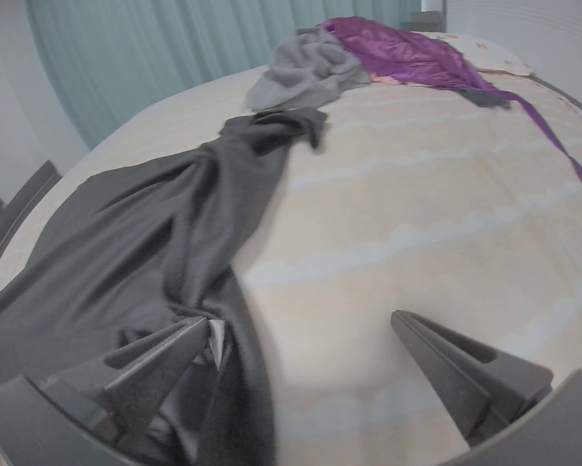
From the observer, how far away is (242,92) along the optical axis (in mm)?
454

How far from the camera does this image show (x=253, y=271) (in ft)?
0.394

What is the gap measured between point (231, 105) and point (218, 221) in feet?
1.181

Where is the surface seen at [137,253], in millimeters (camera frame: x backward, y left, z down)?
(-137, 122, 18)

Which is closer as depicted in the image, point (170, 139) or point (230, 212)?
point (230, 212)

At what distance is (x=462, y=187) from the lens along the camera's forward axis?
12.2 cm

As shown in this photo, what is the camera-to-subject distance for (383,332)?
85mm

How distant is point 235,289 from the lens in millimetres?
109

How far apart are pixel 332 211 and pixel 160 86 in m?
1.902

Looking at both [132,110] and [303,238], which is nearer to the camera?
[303,238]

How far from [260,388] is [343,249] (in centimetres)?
8.4

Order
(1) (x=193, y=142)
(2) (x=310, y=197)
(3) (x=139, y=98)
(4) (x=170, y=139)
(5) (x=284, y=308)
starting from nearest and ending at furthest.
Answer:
(5) (x=284, y=308) < (2) (x=310, y=197) < (1) (x=193, y=142) < (4) (x=170, y=139) < (3) (x=139, y=98)

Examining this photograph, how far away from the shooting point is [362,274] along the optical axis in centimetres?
10.5

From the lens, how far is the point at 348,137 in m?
0.192

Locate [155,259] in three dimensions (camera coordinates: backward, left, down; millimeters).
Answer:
(-132, 100, 20)

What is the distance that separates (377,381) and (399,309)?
35 mm

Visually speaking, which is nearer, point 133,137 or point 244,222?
point 244,222

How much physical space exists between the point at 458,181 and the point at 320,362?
16.0 cm

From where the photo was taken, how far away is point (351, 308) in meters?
0.095

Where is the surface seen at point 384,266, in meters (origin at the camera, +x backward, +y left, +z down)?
(-0.104, -0.051, 0.019)

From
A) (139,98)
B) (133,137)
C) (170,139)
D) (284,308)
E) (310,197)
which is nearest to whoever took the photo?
(284,308)

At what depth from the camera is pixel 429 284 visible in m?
0.091

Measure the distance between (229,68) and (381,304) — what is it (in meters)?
1.688
